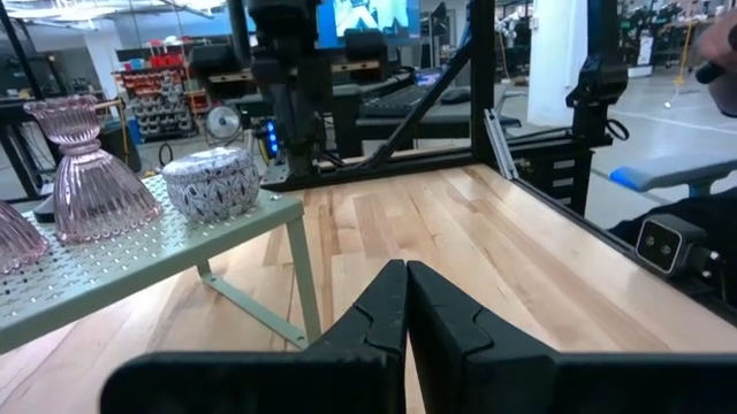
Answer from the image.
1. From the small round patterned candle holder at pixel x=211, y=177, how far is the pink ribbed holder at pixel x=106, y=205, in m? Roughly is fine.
0.08 metres
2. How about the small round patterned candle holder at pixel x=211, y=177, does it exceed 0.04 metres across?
Yes
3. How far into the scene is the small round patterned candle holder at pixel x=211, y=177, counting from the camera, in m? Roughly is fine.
0.25 metres
